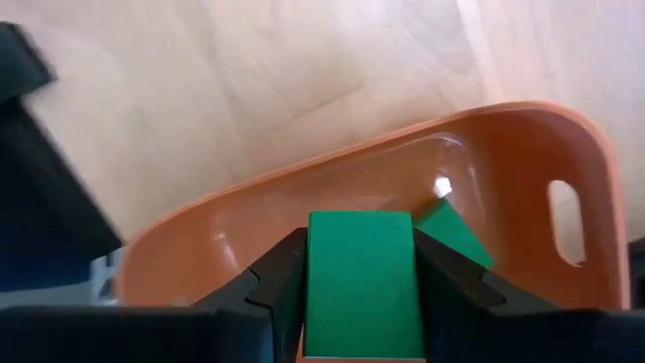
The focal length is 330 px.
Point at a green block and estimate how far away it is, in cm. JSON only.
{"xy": [364, 313], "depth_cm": 8.0}
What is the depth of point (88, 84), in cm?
13.9
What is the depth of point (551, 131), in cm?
9.6
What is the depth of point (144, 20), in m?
0.132
